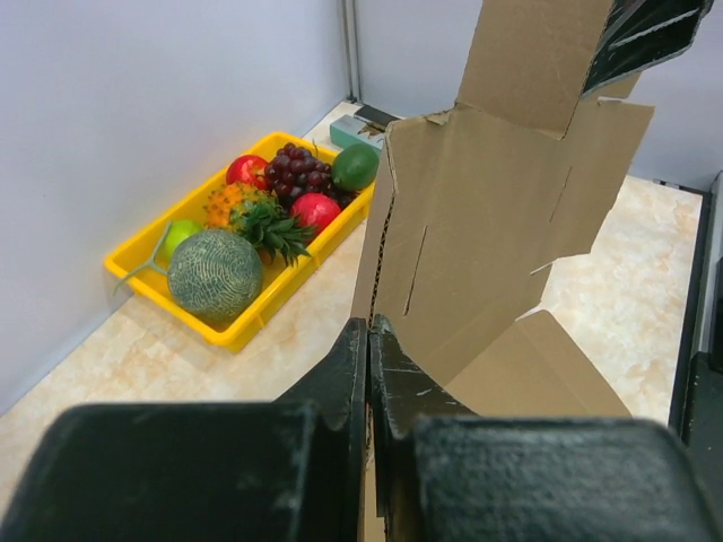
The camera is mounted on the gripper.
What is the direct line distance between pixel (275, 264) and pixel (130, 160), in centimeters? They're about 24 centimeters apart.
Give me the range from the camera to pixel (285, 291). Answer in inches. Approximately 24 inches.
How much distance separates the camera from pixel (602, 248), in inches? It's about 26 inches away.
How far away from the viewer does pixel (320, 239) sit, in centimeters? 62 centimeters or so.
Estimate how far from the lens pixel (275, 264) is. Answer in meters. 0.63 meters.
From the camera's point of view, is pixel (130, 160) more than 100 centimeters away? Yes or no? No.
